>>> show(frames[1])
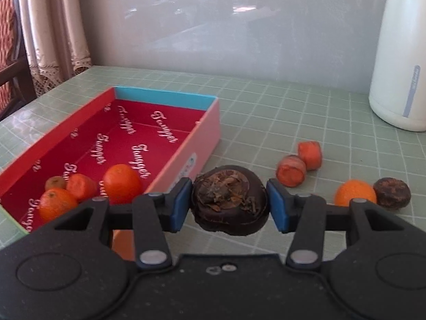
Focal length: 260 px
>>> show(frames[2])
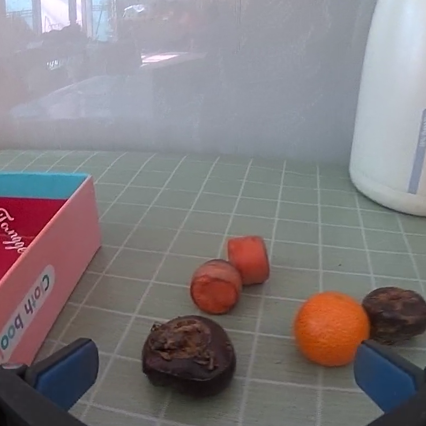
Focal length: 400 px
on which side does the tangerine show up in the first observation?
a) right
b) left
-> a)
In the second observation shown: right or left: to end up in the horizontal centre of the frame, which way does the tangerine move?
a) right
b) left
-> b)
